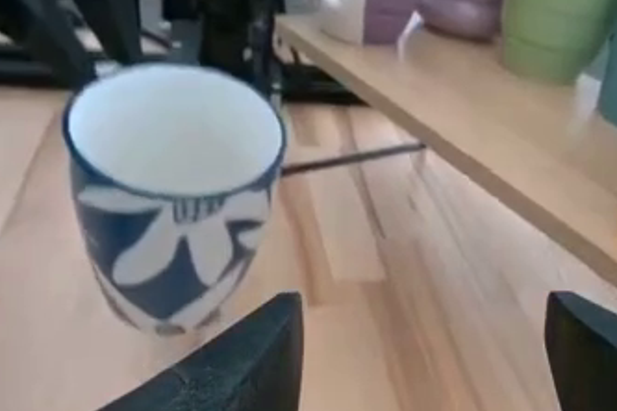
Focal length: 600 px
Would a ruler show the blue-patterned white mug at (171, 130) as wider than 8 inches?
Nope
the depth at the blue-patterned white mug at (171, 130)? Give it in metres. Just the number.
0.259
